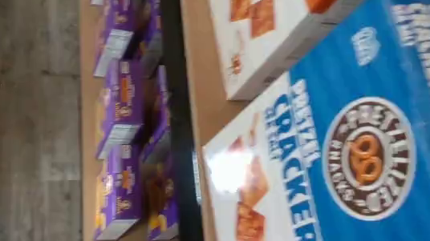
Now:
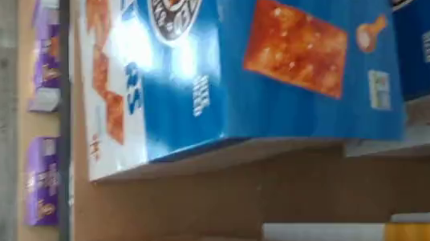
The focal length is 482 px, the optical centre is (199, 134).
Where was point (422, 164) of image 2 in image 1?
out of view
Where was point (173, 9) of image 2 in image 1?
[364, 189]
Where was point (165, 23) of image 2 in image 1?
[354, 199]
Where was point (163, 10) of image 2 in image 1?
[349, 187]
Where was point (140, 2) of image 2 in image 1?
[314, 176]
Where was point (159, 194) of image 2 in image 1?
out of view
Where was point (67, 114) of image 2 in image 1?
out of view
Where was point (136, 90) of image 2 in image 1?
out of view
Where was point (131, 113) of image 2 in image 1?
out of view
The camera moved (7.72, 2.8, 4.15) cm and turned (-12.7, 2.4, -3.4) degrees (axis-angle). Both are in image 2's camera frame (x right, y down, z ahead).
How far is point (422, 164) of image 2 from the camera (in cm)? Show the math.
In image 1: out of view, so can't triangulate
Estimated depth ≈ 47.4 cm
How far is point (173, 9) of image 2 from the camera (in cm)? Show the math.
In image 1: (364, 189)
Lens distortion: small
Corrected for the turn = (364, 189) rotated by (12.7, -2.4, 3.4) degrees = (341, 91)
Shift in x = 341 − 173 = 168 px
Pixels from centre = 341 − 199 = 142 px
Depth = (focal length × move right − pixels from centre × move ahead) / shift = (482 × 7.72 − 142 × 4.15) / 168 = (3721.04 − 589.3) / 168 = 3131.74 / 168 = 18.6 cm
